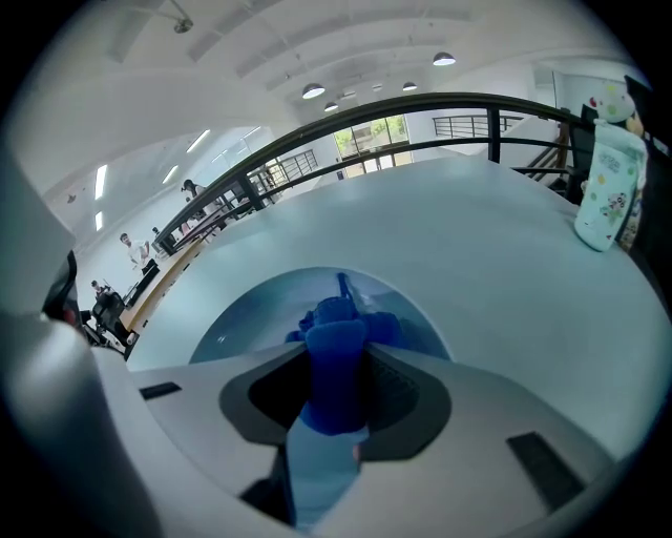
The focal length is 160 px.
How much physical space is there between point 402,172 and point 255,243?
50.7cm

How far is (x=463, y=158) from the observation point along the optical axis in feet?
1.44

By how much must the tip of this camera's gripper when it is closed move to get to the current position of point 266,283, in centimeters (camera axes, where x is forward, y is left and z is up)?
(7.5, 7.9, 2.5)

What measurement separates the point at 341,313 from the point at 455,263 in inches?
5.82

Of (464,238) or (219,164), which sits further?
(219,164)

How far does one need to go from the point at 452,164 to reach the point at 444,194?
0.28 m

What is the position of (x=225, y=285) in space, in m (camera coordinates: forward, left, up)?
(0.290, 0.236, -0.053)

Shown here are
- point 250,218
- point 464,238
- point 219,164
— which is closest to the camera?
point 464,238

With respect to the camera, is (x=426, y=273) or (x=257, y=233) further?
(x=257, y=233)

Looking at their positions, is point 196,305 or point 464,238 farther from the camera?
point 196,305

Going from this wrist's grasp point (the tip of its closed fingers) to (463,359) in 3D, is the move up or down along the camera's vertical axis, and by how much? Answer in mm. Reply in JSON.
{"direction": "down", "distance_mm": 23}

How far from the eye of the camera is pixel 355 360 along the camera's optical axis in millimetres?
83

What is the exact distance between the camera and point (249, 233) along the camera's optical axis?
49.1cm

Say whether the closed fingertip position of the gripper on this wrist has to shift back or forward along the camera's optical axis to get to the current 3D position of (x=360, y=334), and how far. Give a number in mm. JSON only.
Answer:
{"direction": "back", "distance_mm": 21}

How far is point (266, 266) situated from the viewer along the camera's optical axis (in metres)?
0.29

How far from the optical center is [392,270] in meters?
0.18

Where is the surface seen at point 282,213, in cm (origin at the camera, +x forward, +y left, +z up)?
(51.4, 18.3, 16.3)

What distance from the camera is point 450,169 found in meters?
0.37

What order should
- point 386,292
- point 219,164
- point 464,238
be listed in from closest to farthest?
point 386,292 < point 464,238 < point 219,164

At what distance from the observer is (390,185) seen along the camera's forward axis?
39.5 centimetres

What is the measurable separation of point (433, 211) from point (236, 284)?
392 millimetres

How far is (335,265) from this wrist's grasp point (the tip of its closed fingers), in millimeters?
125

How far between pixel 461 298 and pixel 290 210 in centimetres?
51.5

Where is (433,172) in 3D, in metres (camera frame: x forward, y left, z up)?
(0.385, -0.290, 0.262)

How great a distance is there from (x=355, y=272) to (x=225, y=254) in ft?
1.51

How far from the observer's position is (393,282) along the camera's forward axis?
6.60 inches

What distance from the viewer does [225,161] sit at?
14.081 feet
